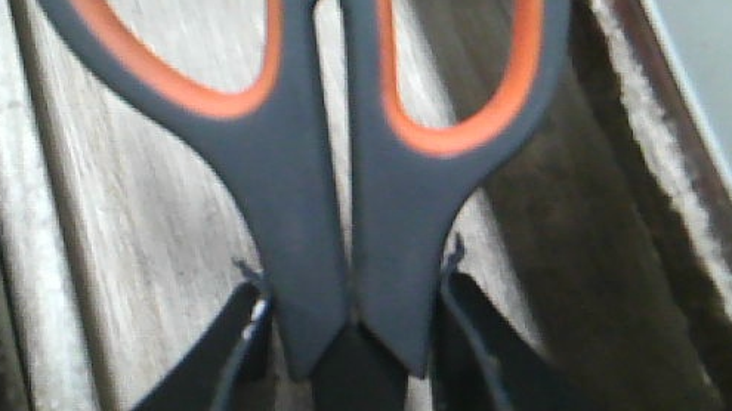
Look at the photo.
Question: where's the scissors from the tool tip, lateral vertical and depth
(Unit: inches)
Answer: 0.0in right / 0.5in up / 0.5in back

